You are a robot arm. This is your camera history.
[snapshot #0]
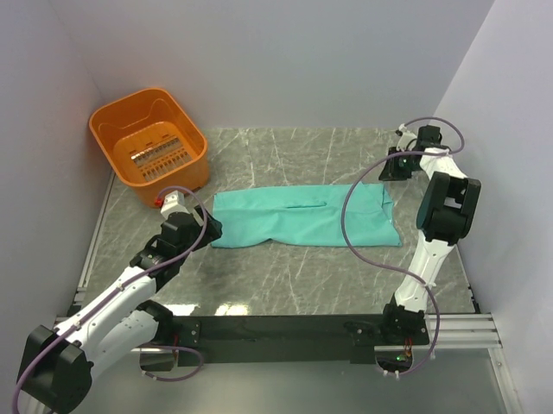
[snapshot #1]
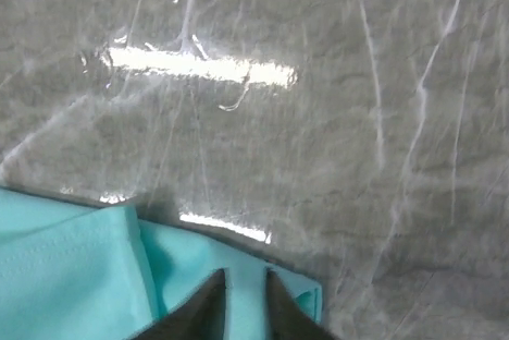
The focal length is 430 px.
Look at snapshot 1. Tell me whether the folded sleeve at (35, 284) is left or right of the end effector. left
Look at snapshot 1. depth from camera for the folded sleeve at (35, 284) 20.6 centimetres
